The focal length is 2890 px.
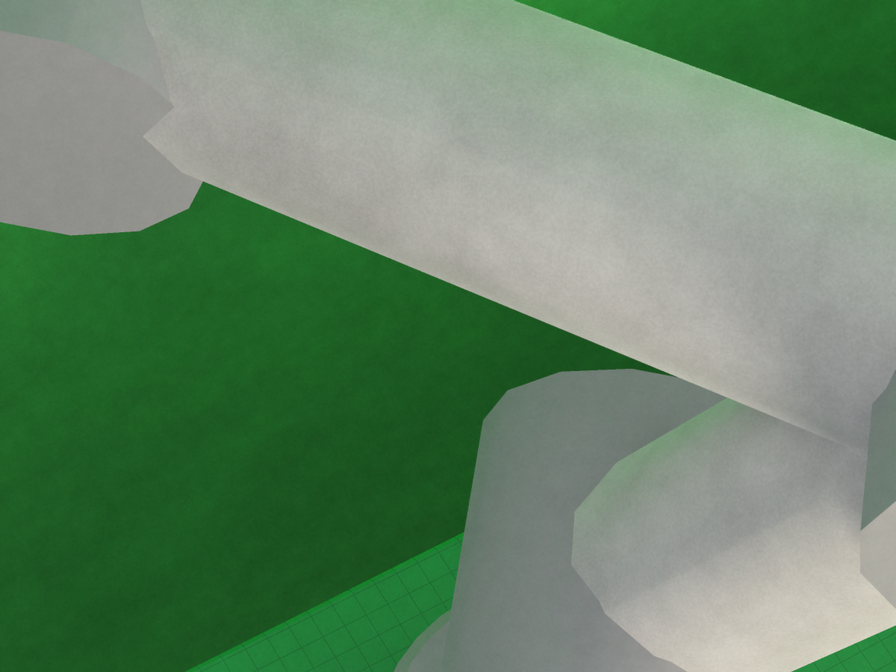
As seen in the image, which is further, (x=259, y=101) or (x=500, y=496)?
(x=500, y=496)

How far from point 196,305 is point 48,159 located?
44.1cm

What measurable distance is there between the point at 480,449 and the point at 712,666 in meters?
0.110

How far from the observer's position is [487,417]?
82.2 centimetres

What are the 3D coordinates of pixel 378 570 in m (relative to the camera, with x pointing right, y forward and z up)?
(-0.038, 1.557, -0.126)

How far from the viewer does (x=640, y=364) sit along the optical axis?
151.5 cm

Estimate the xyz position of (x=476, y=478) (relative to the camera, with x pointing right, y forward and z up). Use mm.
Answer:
(8, 814, -40)

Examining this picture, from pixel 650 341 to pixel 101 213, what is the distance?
16.8 cm

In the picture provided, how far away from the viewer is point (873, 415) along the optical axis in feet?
2.113

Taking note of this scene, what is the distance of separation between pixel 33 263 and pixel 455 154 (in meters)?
0.434

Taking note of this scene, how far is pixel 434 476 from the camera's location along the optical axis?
4.877 ft

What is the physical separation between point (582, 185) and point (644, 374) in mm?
131

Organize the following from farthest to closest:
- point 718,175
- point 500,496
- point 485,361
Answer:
1. point 485,361
2. point 500,496
3. point 718,175

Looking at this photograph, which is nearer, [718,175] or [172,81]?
[718,175]

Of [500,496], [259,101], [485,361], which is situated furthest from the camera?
[485,361]

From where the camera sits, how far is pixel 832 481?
67.5 cm

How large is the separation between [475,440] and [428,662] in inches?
22.44

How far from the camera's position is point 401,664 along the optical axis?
91.1 centimetres

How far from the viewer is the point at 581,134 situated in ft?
2.194

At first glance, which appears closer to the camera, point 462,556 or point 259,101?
point 259,101

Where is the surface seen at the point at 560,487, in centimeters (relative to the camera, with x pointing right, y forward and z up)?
(3.0, 77.5, -4.1)

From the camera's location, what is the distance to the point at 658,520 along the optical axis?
0.730 meters

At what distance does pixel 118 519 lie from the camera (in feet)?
4.322
